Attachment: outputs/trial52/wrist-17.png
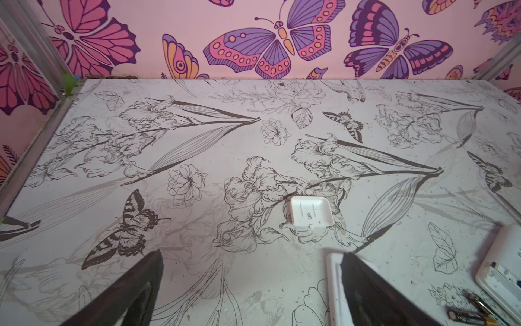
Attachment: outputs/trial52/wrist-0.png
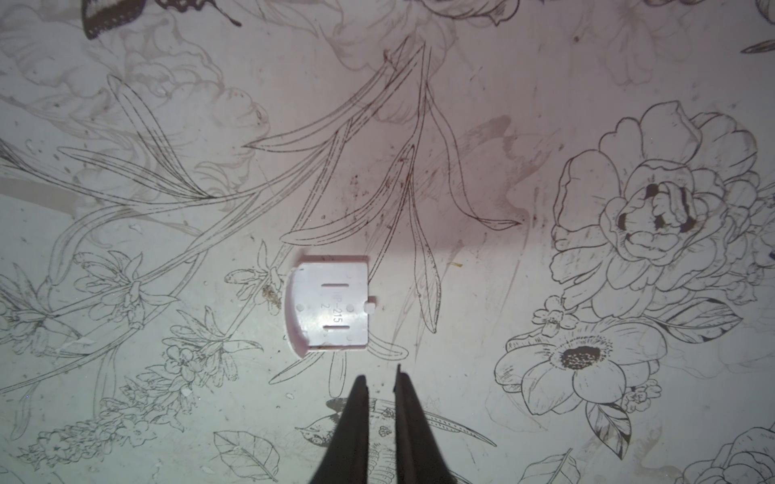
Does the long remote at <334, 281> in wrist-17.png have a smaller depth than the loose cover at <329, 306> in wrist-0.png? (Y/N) N
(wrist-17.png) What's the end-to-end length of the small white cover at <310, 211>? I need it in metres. 0.061 meters
